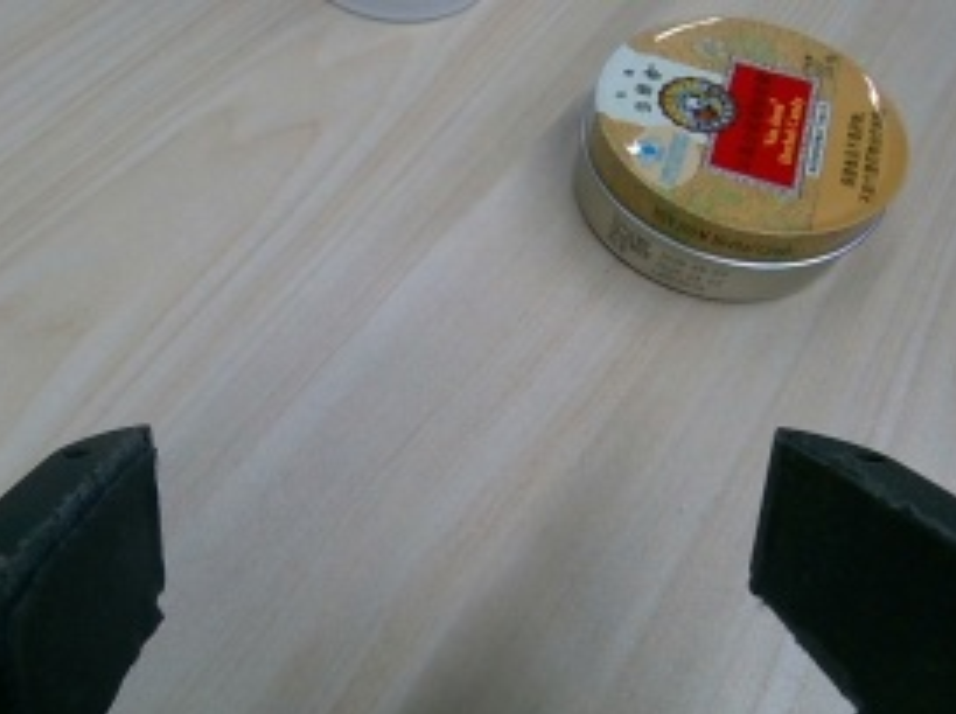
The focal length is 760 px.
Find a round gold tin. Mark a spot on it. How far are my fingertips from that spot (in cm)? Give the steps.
Where the fingertips would meet: at (461, 463), depth ≈ 11.2 cm
Round gold tin: at (744, 138), depth ≈ 16.7 cm
Ahead = object depth - fingertip depth = 16.7 - 11.2 = 5.5 cm
Right of the fingertips ≈ 6.8 cm
Down from the fingertips ≈ -6.9 cm
Straight-line distance = √(ahead² + right² + down²) = √(5.5² + 6.8² + (-6.9)²) = 11.1 cm
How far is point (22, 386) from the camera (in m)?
0.164
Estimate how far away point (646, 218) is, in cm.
16.5
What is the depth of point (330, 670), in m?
0.139
